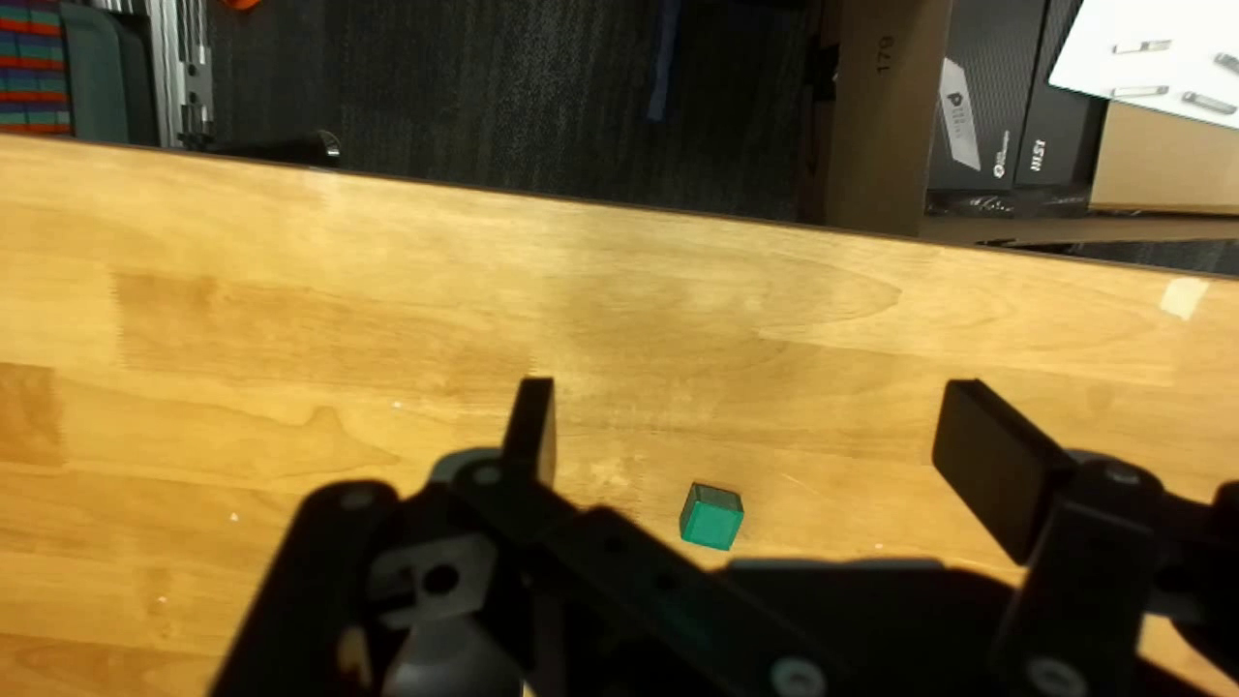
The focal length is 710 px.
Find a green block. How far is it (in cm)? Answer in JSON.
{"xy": [711, 514], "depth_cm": 47.7}
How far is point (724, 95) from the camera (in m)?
1.132
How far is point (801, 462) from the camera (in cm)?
49.0
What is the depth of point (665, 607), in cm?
7.9
